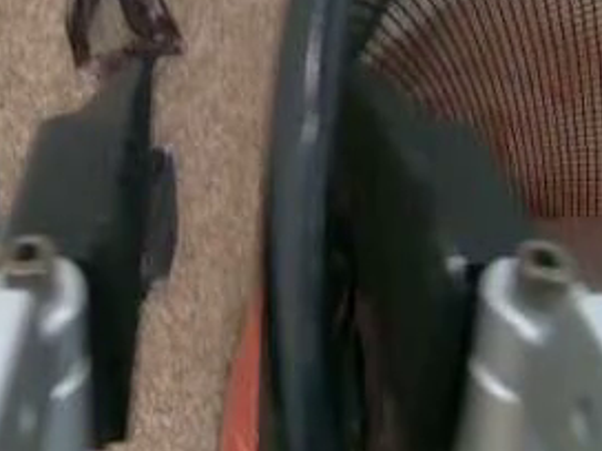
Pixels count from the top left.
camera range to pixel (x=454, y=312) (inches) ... 3.7
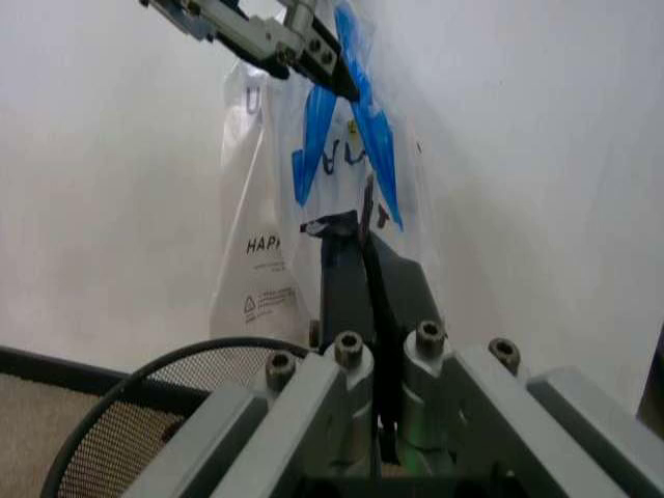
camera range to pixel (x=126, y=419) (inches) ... 25.1
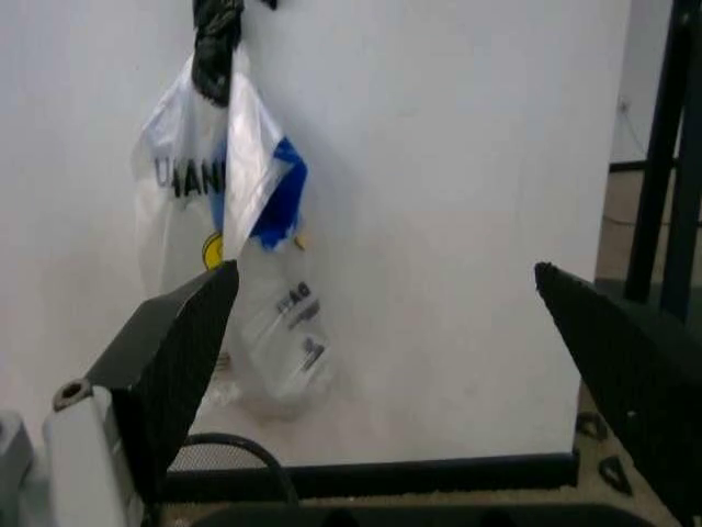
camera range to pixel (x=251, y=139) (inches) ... 16.1
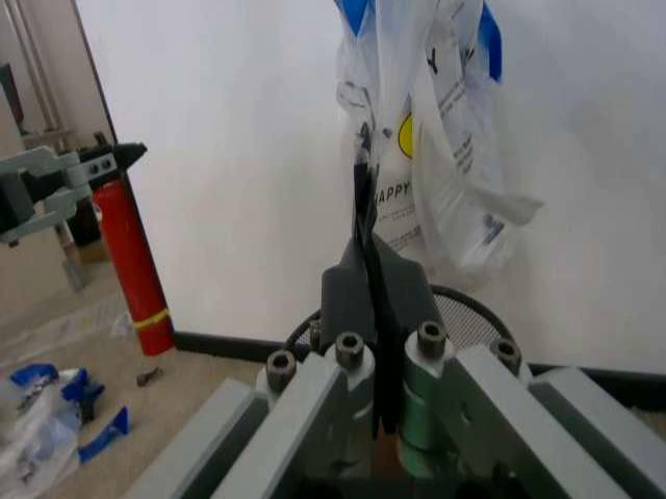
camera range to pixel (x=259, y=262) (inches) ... 30.4
